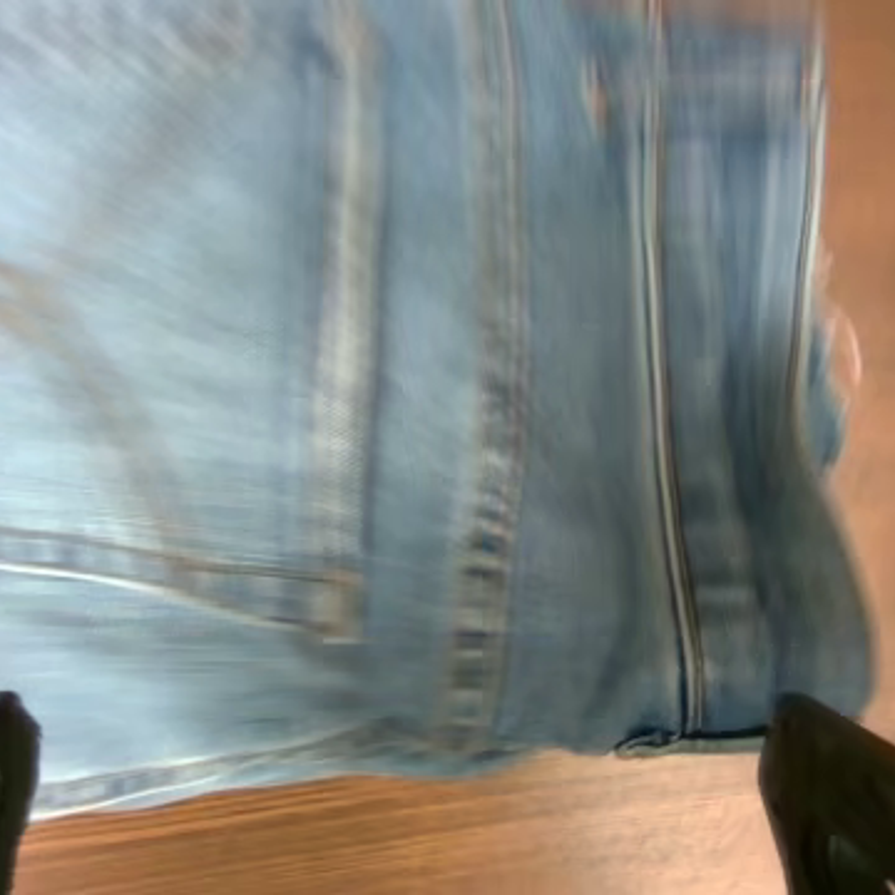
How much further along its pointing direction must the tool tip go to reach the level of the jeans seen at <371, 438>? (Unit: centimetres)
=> Around 15.9 cm forward.
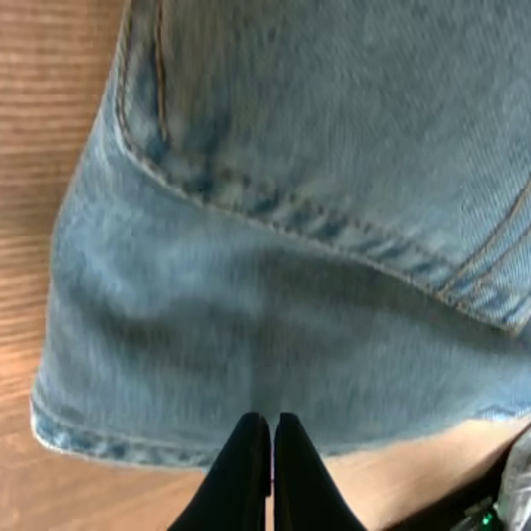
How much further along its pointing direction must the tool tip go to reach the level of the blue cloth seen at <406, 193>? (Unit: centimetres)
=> Around 3.9 cm forward.
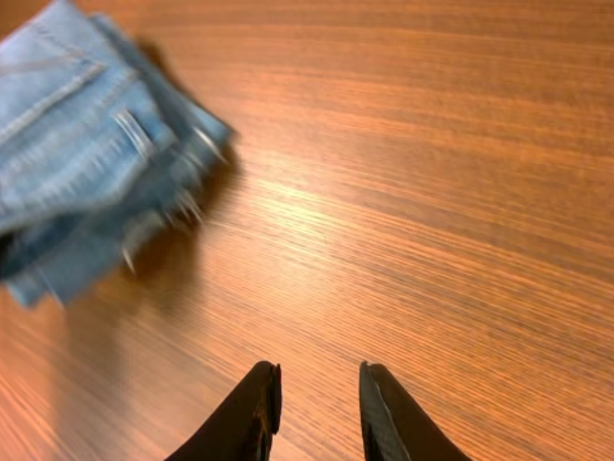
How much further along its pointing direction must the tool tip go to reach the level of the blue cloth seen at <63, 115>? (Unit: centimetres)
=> Around 26.7 cm forward.
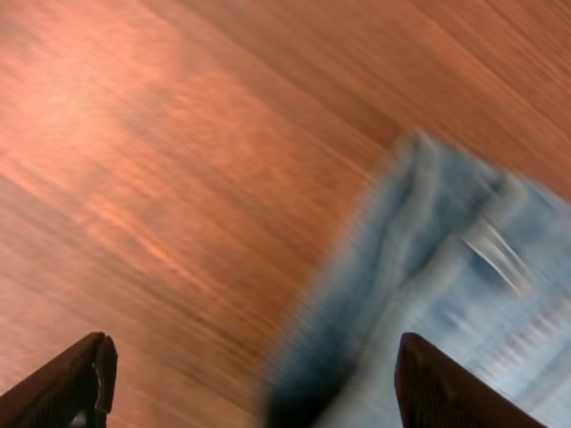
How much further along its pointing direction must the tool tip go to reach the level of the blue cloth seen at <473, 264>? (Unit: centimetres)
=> Around 14.2 cm forward.
